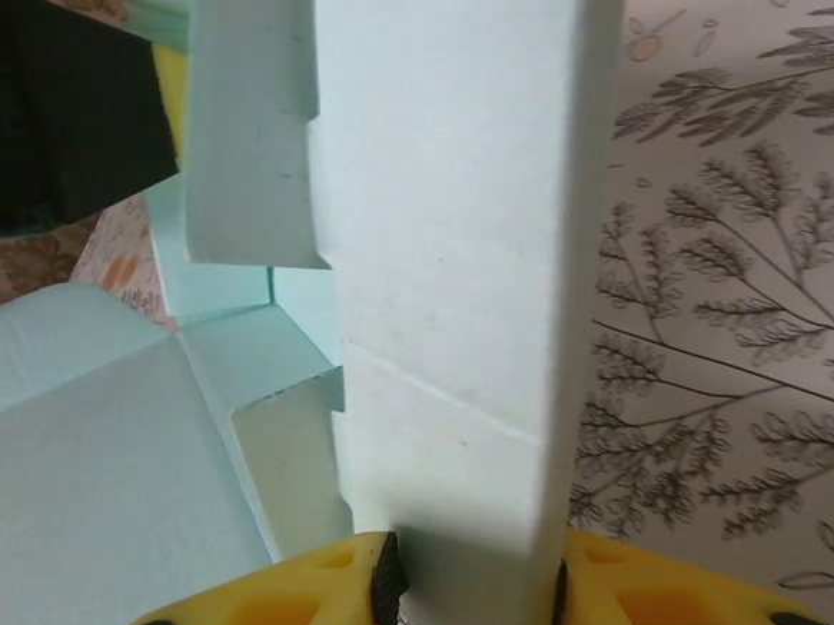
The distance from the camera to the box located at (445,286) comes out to 0.07 meters.
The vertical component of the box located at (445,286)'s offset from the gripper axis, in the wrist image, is 0.05 meters up.
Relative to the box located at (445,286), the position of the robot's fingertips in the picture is lower.
